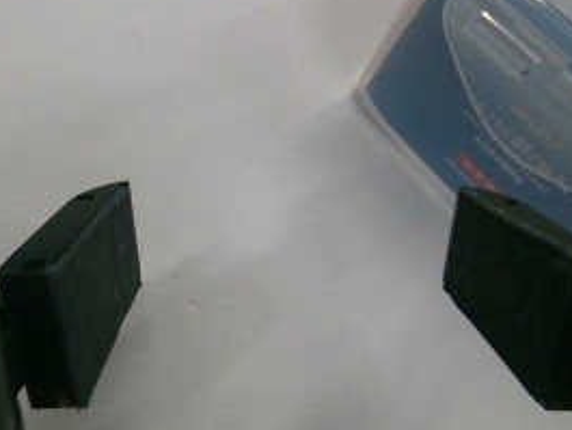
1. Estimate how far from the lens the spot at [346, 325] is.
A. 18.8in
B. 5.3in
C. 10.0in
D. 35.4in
B
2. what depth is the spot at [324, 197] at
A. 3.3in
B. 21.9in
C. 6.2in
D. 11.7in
C
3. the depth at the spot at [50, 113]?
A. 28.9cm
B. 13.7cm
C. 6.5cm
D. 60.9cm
B
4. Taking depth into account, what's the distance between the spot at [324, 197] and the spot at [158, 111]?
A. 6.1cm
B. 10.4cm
A
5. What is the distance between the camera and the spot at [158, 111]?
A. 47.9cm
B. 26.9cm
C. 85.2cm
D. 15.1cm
D
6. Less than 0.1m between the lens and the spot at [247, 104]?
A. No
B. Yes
A
